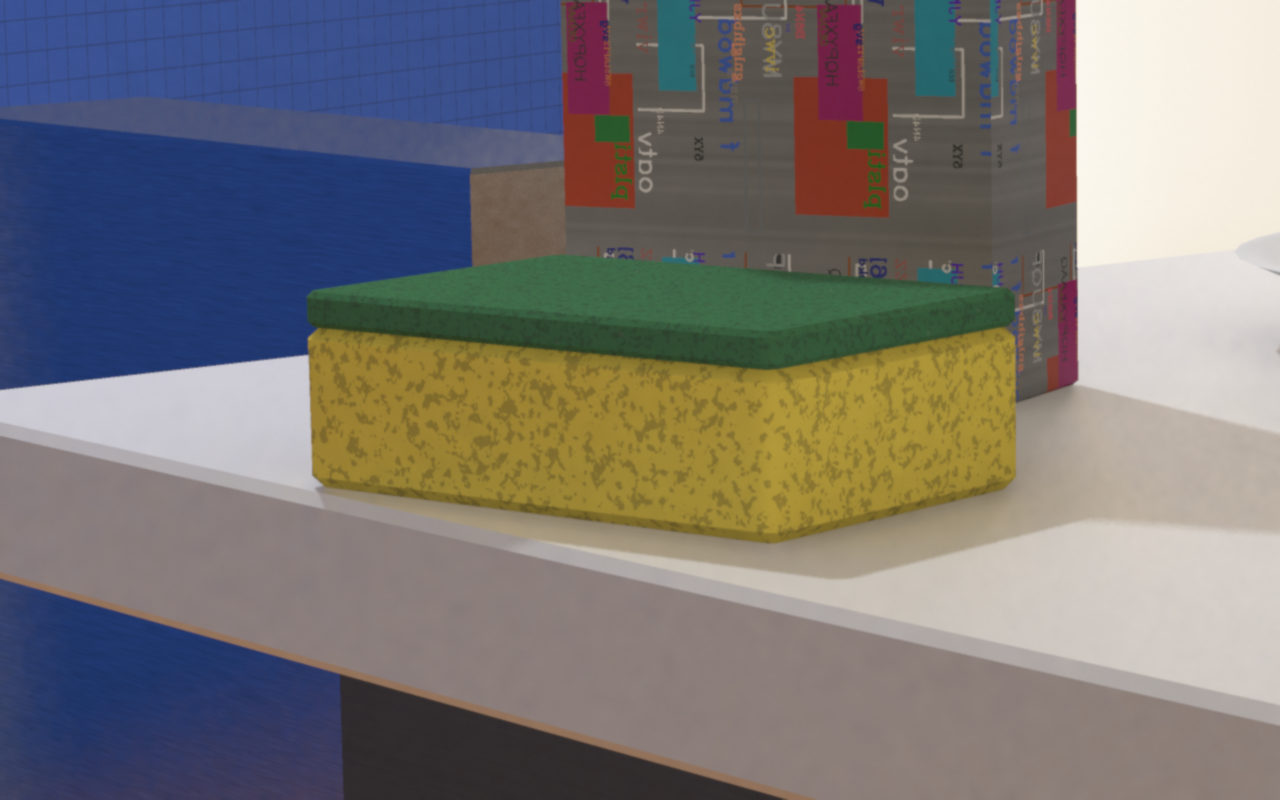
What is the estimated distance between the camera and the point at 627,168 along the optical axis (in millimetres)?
820

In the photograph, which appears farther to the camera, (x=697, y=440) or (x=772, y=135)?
(x=772, y=135)

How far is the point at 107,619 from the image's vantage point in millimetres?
3429

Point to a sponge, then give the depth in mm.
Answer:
(665, 393), 666 mm

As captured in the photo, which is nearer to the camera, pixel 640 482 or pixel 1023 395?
pixel 640 482

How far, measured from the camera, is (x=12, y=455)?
79.5 cm

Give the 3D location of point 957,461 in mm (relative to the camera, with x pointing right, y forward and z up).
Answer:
(51, 690, -10)

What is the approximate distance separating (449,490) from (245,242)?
252.1 cm

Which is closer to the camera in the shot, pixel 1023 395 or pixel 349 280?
pixel 1023 395

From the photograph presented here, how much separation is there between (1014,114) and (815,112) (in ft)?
0.122

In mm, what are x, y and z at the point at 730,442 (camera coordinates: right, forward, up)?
(14, 659, -7)

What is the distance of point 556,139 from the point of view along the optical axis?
10.446 feet

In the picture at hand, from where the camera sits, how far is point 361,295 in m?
0.708

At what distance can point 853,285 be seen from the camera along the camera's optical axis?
70.8cm

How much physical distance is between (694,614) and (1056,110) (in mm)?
206

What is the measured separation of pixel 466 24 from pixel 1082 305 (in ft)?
13.469

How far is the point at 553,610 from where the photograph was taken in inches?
26.01

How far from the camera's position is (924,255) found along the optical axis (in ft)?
2.596
